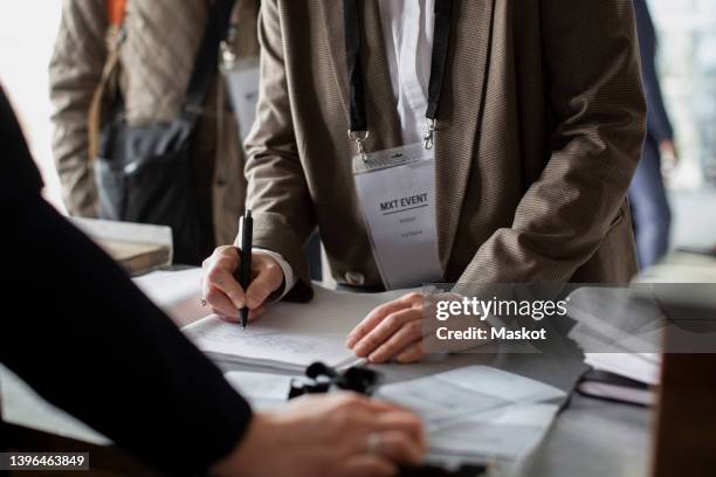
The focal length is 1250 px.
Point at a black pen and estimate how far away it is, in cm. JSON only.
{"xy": [245, 261], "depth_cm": 136.8}
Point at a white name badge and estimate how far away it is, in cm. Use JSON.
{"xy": [400, 213], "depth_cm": 147.8}
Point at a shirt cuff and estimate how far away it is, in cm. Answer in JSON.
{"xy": [283, 268], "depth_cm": 139.9}
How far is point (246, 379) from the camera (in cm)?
118.9
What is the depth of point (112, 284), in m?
0.957
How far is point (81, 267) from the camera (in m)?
0.952
